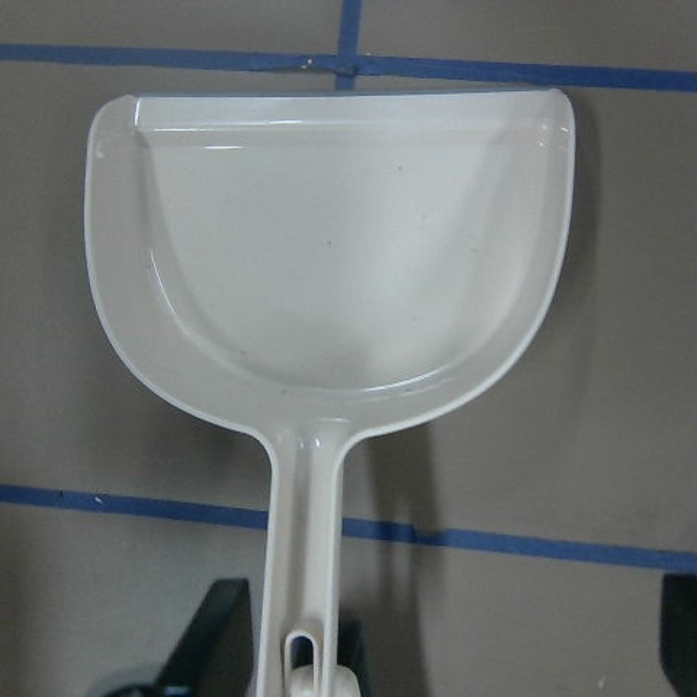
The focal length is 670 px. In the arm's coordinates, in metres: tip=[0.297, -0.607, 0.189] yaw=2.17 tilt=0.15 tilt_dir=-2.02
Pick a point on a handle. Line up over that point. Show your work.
Handle: pixel (305, 511)
Spot straight below the gripper: (458, 471)
Gap right in the image ≈ -0.064 m
Gap up in the image ≈ -0.005 m
Image right, in the arm's axes = (cos(yaw), sin(yaw)) = (cos(2.17), sin(2.17)) = (-0.564, 0.826)
Image up, in the arm's axes = (-sin(yaw), cos(yaw)) = (-0.826, -0.564)
Move = gap right × image right + gap up × image up = -0.064 × (-0.564, 0.826) + (-0.005) × (-0.826, -0.564) = (0.040, -0.050) m
Target = tip + move = (0.297, -0.607) + (0.040, -0.050) = (0.337, -0.657) m
Distance to move = √(0.040² + (-0.050)²) = 0.064 m
Lined up before the move (within 0.02 m)? 0.064 ≥ 0.02, so no
